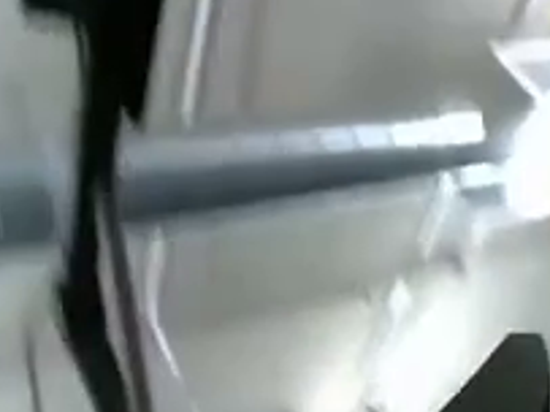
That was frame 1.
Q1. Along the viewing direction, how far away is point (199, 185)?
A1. Roughly 1.93 m

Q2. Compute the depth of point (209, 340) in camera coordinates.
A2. Roughly 2.97 m

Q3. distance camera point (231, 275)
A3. Roughly 2.79 m

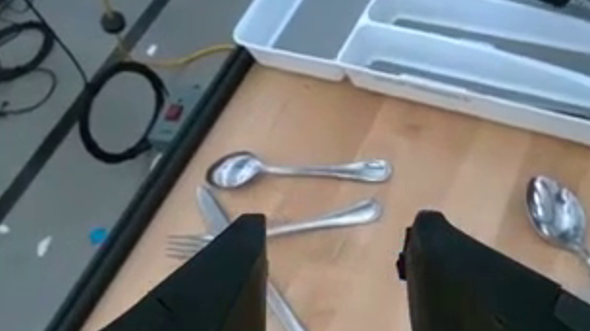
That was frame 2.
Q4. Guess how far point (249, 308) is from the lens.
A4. Roughly 0.09 m

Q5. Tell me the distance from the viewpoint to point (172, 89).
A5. Roughly 1.90 m

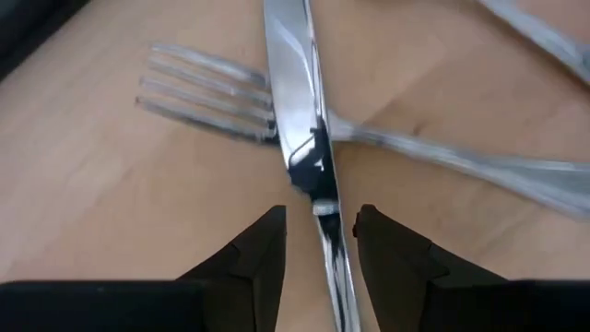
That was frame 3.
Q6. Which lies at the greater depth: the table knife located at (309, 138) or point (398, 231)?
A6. The table knife located at (309, 138)

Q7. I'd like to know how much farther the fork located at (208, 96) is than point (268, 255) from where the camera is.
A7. Roughly 0.05 m

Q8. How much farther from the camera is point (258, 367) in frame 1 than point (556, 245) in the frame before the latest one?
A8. 2.65 m

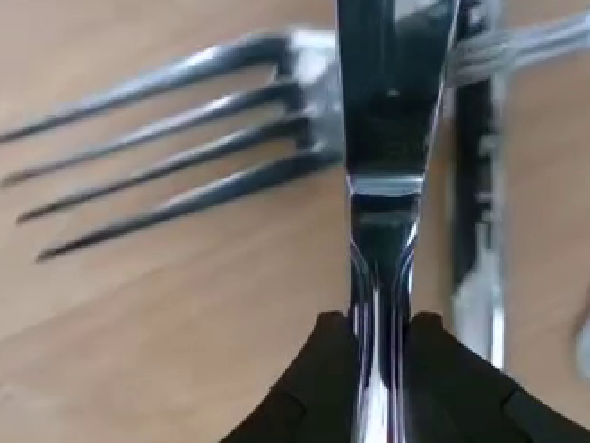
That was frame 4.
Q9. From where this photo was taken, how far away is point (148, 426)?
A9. Roughly 0.14 m

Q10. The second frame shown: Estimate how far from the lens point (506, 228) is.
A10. Roughly 0.50 m

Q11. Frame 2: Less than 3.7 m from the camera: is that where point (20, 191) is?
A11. Yes

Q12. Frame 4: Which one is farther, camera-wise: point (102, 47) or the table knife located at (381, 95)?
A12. Point (102, 47)

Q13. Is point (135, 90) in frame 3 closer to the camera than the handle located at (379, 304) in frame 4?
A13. No

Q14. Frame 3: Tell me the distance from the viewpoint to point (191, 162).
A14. Roughly 0.12 m

